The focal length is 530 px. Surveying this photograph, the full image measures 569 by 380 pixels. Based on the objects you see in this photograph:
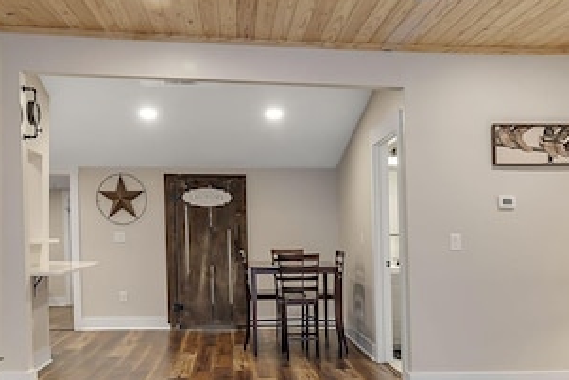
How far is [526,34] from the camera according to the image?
3.90 m

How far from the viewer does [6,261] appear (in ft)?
11.7

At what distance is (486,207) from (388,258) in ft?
3.56

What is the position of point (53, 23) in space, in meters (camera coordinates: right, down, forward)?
(-1.56, -1.10, 3.58)

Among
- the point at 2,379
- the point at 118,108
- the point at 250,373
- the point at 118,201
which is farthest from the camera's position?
the point at 118,201

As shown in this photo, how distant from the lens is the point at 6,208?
11.8 ft

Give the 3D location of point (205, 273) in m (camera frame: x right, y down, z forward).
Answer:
(-1.04, 1.08, 6.70)

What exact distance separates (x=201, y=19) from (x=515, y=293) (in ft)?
9.70

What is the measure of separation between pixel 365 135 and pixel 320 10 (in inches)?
84.3

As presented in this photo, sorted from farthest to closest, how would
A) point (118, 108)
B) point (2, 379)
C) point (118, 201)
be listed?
1. point (118, 201)
2. point (118, 108)
3. point (2, 379)

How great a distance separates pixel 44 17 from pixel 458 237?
3242mm

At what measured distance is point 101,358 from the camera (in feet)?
15.9

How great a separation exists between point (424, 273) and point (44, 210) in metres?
3.47

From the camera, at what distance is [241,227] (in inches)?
270

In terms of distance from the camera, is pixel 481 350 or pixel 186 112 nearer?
pixel 481 350

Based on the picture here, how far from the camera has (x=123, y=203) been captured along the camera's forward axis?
6.66 metres

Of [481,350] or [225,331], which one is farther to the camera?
[225,331]

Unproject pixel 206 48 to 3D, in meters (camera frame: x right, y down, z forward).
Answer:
(-0.57, -0.99, 3.85)

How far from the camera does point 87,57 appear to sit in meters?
3.74

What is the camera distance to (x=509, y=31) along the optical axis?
3.82m

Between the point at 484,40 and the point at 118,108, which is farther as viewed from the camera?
the point at 118,108

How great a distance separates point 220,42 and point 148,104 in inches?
79.7

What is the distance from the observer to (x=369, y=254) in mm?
5121
